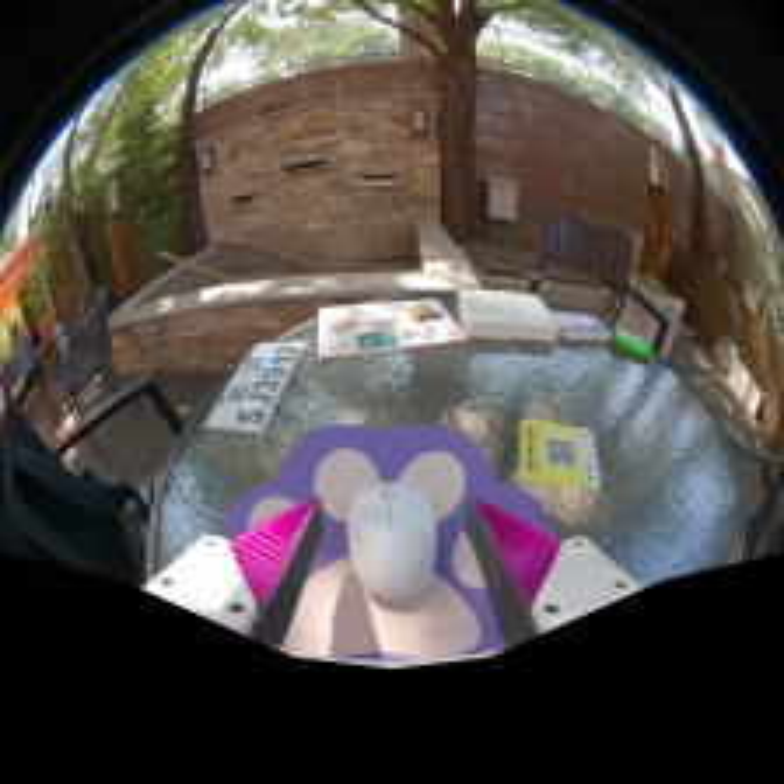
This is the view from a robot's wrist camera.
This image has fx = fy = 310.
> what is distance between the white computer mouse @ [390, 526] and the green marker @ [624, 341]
49.2 cm
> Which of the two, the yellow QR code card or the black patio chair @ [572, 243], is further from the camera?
the black patio chair
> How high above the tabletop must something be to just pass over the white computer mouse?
4.5 cm
